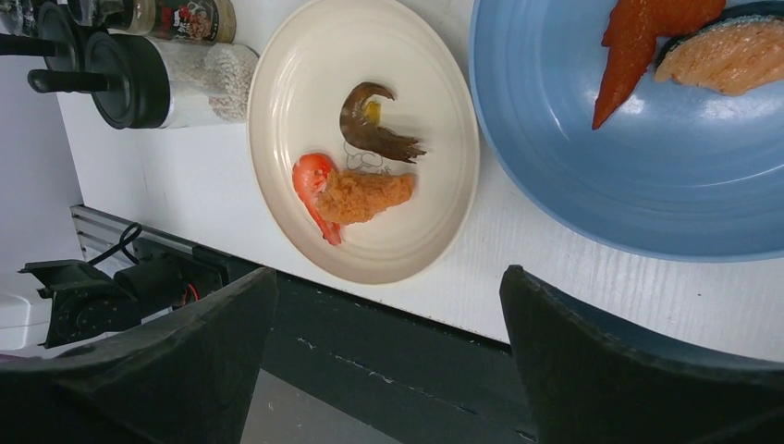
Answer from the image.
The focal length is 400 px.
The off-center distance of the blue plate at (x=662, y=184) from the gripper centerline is 13.6 cm to the right.
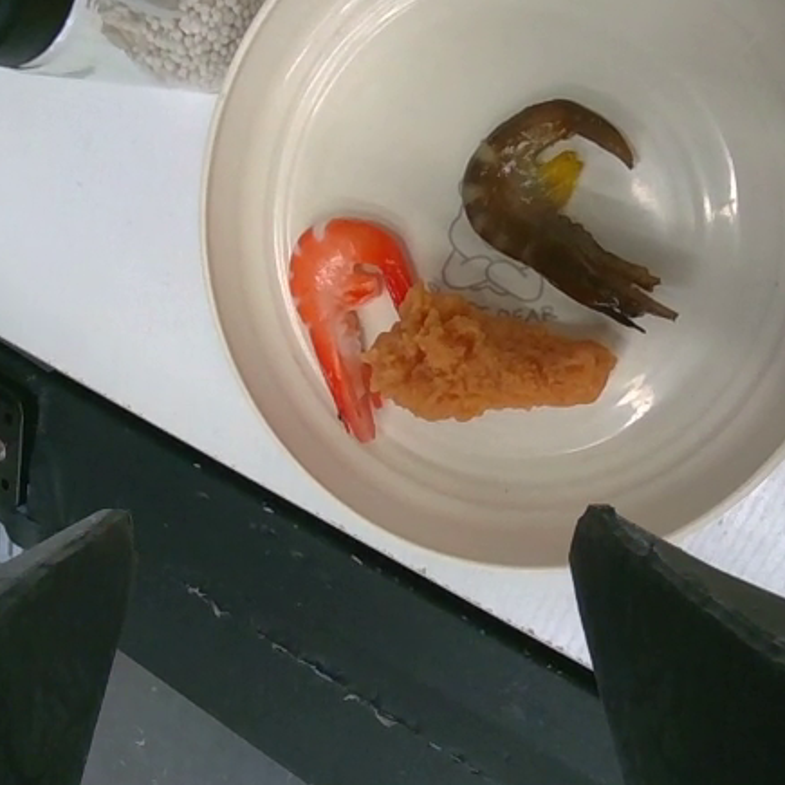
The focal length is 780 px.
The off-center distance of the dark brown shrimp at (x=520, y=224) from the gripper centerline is 4.9 cm to the right.
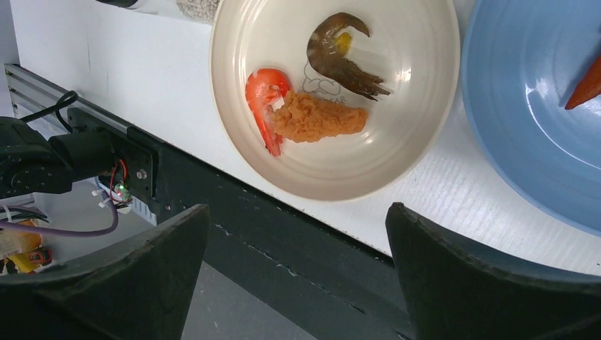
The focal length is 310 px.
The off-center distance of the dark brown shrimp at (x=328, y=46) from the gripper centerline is 2.2 cm to the right.
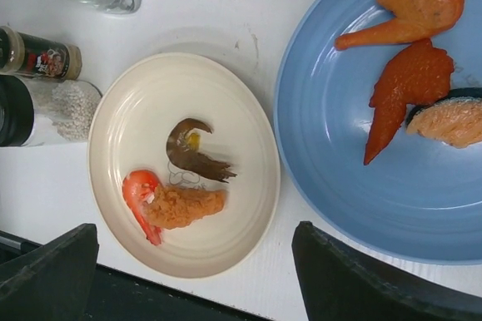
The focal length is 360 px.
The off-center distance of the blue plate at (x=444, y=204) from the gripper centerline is 16.3 cm to the right.
